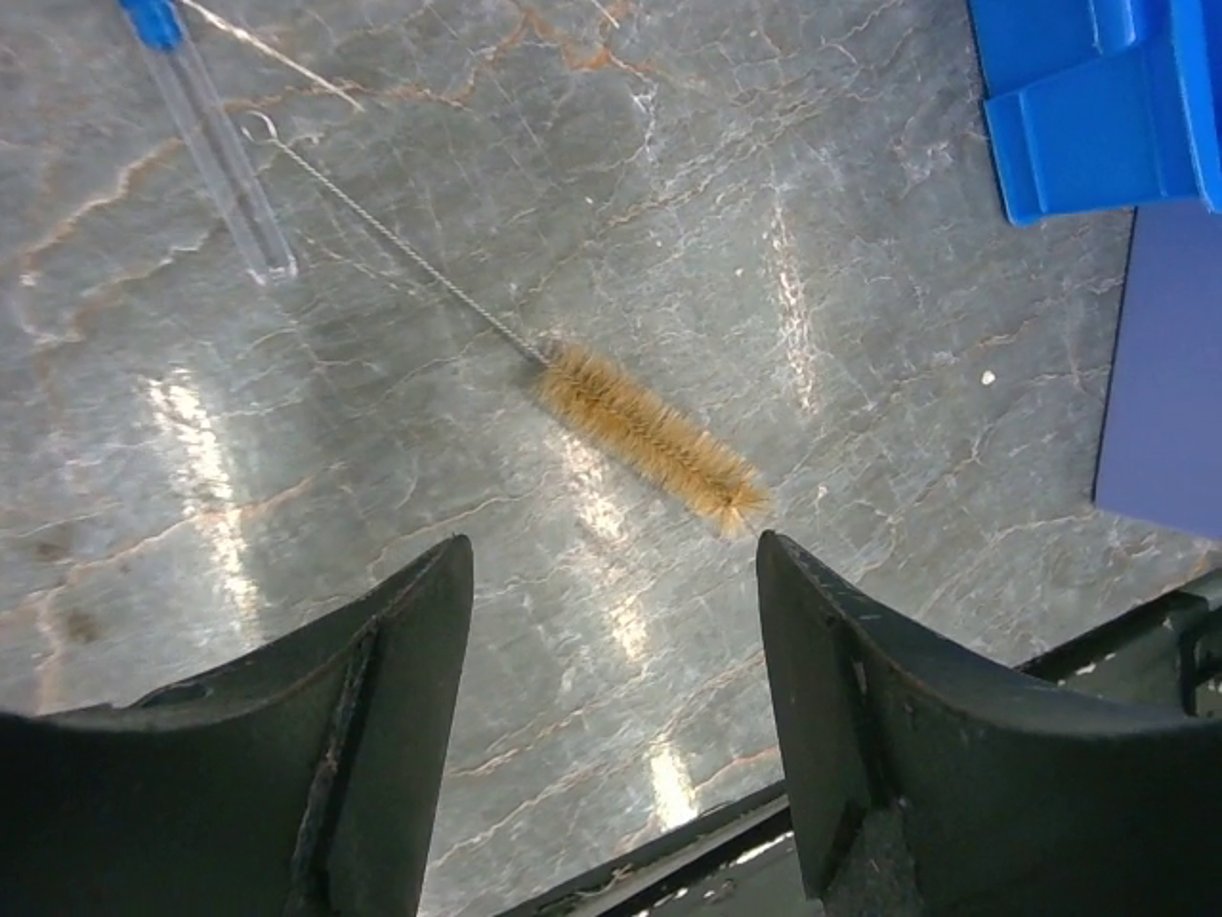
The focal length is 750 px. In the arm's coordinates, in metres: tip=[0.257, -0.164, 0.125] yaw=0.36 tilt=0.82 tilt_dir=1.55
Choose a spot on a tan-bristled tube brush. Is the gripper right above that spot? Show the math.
Tan-bristled tube brush: pixel (583, 386)
Going straight down, the gripper lands at: (492, 473)
Offset right in the image ≈ 0.027 m
Offset up in the image ≈ 0.029 m
Image right, in the arm's axes = (cos(yaw), sin(yaw)) = (cos(0.36), sin(0.36)) = (0.936, 0.352)
Image up, in the arm's axes = (-sin(yaw), cos(yaw)) = (-0.352, 0.936)
Move = offset right · image right + offset up · image up = 0.027 · (0.936, 0.352) + 0.029 · (-0.352, 0.936) = (0.015, 0.037) m
Goal = tip + move = (0.257, -0.164) + (0.015, 0.037) = (0.272, -0.127) m
Distance to move = √(0.015² + 0.037²) = 0.040 m
Lined up (within 0.02 m)? 0.040 ≥ 0.02, so no
